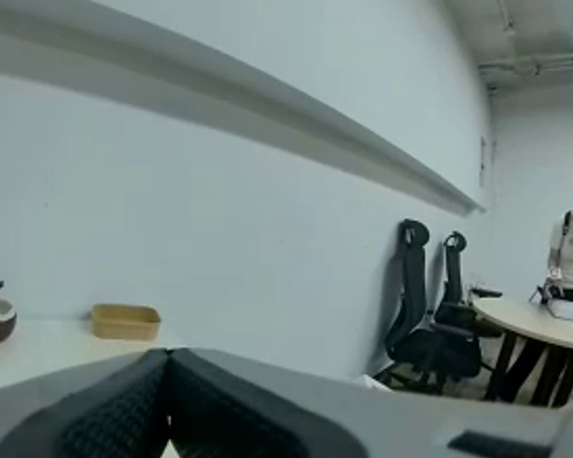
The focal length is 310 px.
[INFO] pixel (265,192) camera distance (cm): 112.9
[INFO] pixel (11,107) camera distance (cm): 47.4
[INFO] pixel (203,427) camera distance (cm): 8.7
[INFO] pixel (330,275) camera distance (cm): 155.1
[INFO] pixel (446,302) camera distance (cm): 295.1
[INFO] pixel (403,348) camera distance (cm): 242.8
